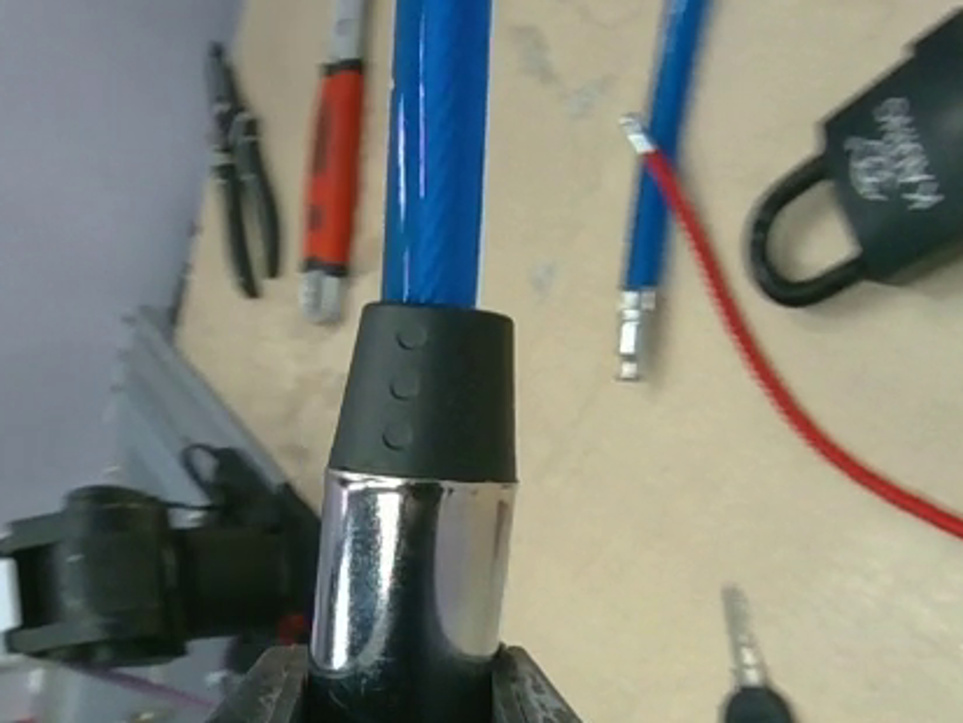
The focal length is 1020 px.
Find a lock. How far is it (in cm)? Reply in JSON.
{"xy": [943, 164], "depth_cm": 25.5}
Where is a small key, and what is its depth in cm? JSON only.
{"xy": [756, 719], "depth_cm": 33.1}
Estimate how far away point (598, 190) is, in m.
0.389
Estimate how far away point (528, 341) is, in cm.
42.5
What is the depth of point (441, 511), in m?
0.121
